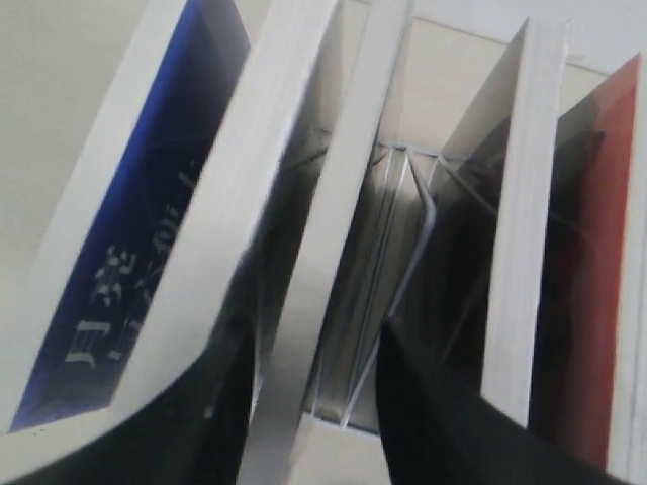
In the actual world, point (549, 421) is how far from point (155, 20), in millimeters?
Around 157 mm
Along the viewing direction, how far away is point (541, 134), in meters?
Around 0.126 m
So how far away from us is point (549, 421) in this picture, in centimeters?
Around 13.7 cm
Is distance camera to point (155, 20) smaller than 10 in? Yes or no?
Yes
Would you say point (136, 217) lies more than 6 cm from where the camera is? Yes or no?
Yes
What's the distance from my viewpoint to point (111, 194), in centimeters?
Around 13.4 cm
